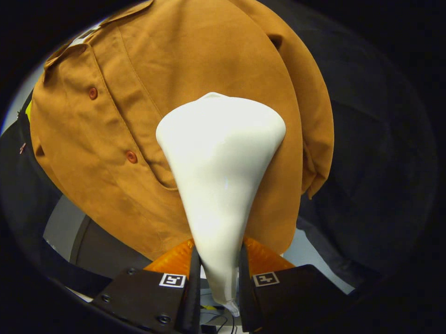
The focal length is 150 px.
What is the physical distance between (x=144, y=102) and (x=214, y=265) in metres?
0.16

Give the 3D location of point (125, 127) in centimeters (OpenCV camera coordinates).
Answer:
(-9.1, -4.4, 11.8)

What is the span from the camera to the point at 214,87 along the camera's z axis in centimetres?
10.5

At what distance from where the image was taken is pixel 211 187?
0.10 metres

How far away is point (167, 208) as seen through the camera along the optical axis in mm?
168

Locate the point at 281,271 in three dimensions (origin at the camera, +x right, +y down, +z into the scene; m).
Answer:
(0.033, 0.066, 0.060)

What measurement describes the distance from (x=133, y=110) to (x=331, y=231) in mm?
940

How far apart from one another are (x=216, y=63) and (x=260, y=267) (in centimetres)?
17.0

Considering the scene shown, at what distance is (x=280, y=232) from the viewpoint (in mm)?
194

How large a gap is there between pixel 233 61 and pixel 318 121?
118 mm

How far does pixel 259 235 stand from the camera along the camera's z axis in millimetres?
188

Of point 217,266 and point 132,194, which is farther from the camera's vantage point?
point 132,194

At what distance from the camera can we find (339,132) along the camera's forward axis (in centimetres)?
43.7

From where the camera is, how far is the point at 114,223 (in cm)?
19.1

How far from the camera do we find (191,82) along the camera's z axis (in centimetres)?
10.3

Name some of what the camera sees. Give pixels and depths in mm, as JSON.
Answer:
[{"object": "brown shirt", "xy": [114, 139], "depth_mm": 124}, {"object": "white steamer", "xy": [218, 153], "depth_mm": 100}]

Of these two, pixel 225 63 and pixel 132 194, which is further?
pixel 132 194

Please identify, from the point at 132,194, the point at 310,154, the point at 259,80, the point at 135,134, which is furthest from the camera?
the point at 310,154
